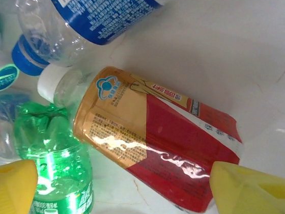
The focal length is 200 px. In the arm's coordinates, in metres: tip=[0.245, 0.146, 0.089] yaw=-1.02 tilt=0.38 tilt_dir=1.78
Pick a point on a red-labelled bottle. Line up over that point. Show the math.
Red-labelled bottle: pixel (163, 144)
Spot straight below the gripper: (135, 149)
Gap right in the picture ≈ 0.014 m
Gap up in the picture ≈ 0.006 m
Picture right, in the arm's axes = (cos(yaw), sin(yaw)) = (cos(-1.02), sin(-1.02)) = (0.523, -0.852)
Picture up, in the arm's axes = (-sin(yaw), cos(yaw)) = (0.852, 0.523)
Move = gap right × picture right + gap up × picture up = 0.014 × (0.523, -0.852) + 0.006 × (0.852, 0.523) = (0.012, -0.009) m
Target = tip + move = (0.245, 0.146) + (0.012, -0.009) = (0.257, 0.137) m
Length of the move = √(0.012² + (-0.009)²) = 0.015 m
Lined up to begin with (within 0.02 m)? 0.015 < 0.02, so yes
